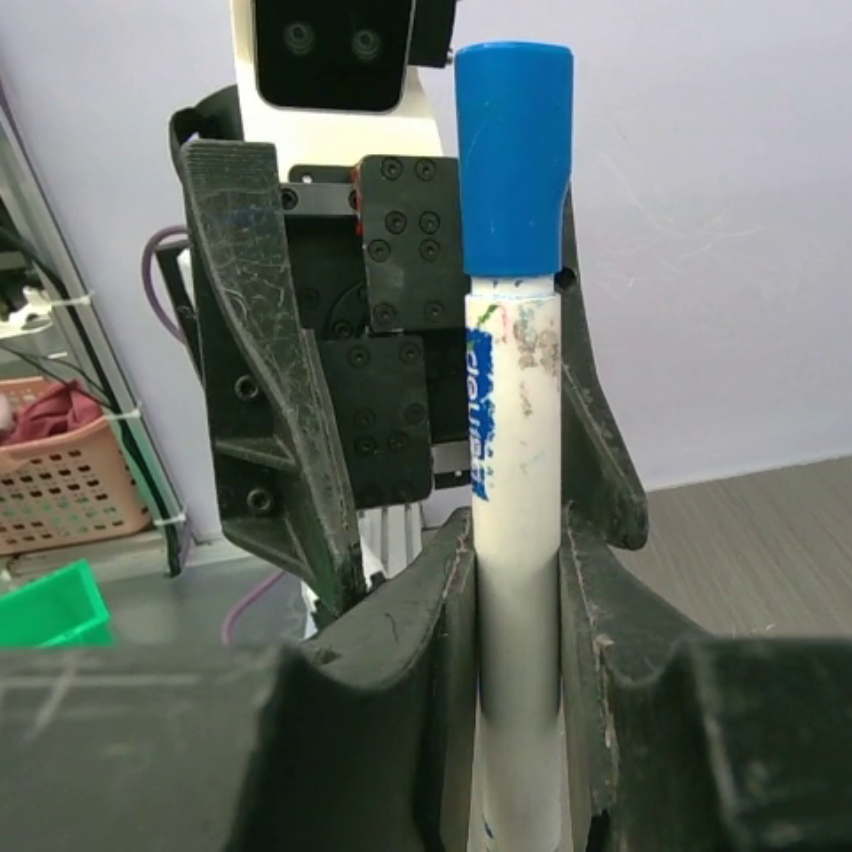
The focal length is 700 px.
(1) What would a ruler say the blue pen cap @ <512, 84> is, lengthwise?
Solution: about 3.0 cm
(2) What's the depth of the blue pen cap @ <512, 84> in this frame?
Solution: about 9.2 cm
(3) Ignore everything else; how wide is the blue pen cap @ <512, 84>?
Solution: about 1.6 cm
